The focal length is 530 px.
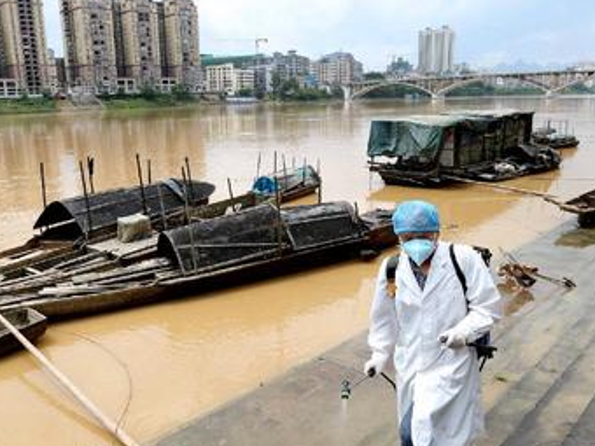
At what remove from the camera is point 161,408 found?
6321 mm

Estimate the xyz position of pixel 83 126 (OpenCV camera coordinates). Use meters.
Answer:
(-21.46, -9.63, 50.72)

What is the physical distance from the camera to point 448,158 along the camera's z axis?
20.1 m

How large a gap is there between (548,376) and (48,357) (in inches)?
253

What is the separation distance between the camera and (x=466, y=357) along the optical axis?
109 inches

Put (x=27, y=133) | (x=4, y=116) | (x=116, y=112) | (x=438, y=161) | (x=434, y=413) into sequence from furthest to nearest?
(x=116, y=112), (x=4, y=116), (x=27, y=133), (x=438, y=161), (x=434, y=413)

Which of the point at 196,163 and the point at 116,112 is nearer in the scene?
the point at 196,163

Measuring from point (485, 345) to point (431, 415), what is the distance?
447mm

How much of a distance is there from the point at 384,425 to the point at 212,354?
12.9 feet

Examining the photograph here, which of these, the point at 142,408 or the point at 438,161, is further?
the point at 438,161

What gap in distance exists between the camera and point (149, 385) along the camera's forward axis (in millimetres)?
6838

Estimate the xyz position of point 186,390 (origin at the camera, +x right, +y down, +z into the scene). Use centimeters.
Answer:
(-146, 218, 673)

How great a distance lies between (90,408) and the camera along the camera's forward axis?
5756 mm

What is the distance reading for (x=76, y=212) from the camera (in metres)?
11.7

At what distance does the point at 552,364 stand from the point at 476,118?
17.3m

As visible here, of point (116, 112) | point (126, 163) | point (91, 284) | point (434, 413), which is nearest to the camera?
point (434, 413)

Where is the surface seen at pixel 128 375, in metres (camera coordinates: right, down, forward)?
(-2.34, 2.10, 7.07)

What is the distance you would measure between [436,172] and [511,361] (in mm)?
14934

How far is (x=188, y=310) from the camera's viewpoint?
9112 millimetres

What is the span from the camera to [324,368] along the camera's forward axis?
5.43 metres

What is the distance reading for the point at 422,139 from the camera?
64.1 feet

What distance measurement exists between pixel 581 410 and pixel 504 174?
18281 millimetres

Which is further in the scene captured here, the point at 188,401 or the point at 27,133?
the point at 27,133
